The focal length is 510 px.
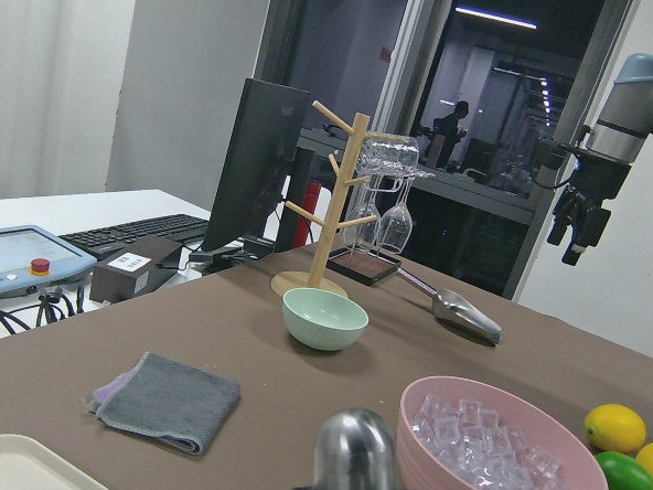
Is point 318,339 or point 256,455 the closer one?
point 256,455

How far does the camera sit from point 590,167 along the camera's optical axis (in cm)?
73.4

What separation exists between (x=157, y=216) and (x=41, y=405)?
1042 mm

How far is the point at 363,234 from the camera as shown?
1.245 m

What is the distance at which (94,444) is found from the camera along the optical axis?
0.474 m

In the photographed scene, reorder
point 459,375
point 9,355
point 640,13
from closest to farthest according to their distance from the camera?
point 9,355 < point 459,375 < point 640,13

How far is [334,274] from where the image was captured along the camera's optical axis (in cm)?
110.7

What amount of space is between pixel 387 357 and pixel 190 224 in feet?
2.641

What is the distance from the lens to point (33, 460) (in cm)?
43.5

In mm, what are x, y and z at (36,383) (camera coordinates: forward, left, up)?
(529, 301, -144)

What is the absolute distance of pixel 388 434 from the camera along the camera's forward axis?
0.516 feet

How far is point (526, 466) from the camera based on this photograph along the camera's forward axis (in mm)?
532

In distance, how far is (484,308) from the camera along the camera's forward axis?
116.3cm

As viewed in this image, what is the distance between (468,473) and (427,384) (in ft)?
0.340

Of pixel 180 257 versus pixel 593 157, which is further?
pixel 180 257

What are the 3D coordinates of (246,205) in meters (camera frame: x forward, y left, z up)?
(1.088, 0.170, 0.083)

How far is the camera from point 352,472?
145 mm

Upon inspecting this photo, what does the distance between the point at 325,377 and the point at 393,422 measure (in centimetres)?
10.8

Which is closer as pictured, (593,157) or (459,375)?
(593,157)

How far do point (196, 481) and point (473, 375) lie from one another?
0.506m

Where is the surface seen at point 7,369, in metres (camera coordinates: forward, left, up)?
(0.537, 0.337, -0.131)

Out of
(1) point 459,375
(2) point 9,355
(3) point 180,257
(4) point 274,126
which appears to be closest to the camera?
(2) point 9,355

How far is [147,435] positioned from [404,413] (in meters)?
0.248
